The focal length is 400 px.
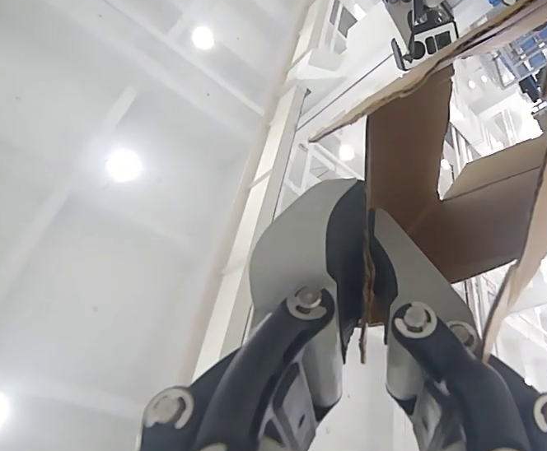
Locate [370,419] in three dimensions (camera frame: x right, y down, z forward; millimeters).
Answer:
(1538, 3167, 6253)

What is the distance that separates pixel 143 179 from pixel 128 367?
2.740m

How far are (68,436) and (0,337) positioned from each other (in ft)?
4.809

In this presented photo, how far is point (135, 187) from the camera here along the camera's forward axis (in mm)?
6451

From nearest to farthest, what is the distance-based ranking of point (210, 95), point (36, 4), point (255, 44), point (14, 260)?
point (14, 260), point (36, 4), point (210, 95), point (255, 44)

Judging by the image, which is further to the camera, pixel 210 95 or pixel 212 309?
pixel 210 95

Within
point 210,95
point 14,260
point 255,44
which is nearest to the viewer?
point 14,260

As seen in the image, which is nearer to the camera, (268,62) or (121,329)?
(121,329)

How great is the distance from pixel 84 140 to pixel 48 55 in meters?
1.336

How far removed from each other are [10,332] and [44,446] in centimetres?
143.3

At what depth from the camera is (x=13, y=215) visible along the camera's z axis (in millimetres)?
5665

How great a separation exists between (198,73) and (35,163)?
3.047m

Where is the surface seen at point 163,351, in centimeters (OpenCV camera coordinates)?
(-155.1, 181.0, 609.1)

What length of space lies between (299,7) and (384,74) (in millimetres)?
3153

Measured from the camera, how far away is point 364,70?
300.60 inches

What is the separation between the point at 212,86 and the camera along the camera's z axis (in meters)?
7.558

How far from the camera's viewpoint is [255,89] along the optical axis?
8.166 metres

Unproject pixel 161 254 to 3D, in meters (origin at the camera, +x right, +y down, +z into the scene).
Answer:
(-1.650, 0.437, 6.404)

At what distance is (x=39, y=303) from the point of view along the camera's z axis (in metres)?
5.544

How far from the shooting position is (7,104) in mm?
5892

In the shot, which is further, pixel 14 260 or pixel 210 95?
pixel 210 95

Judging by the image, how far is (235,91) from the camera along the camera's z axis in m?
7.714

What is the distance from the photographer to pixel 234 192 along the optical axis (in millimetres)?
7323
